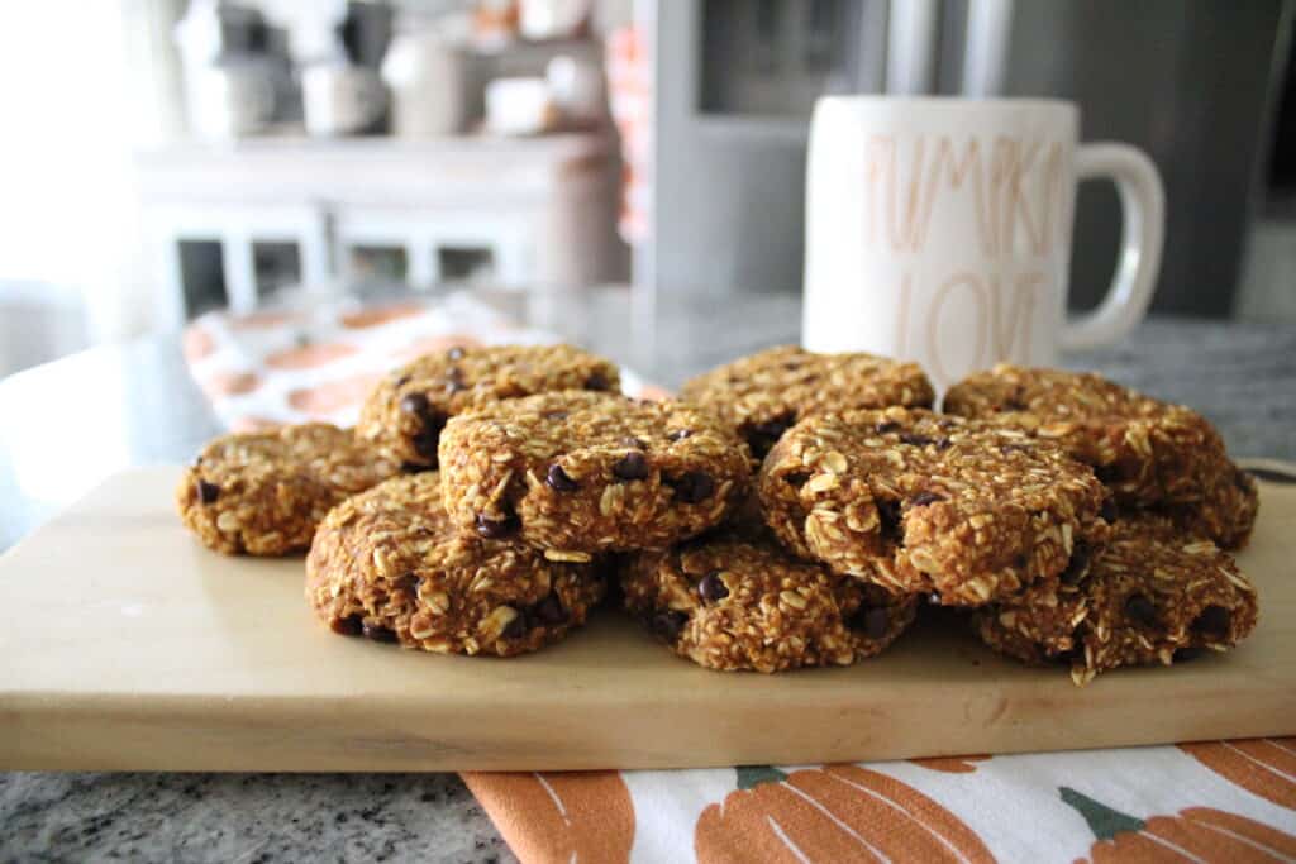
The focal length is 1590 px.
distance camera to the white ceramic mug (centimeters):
48.1
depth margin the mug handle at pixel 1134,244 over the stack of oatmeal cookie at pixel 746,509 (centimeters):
13.7
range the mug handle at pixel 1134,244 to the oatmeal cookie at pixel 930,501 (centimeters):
22.2
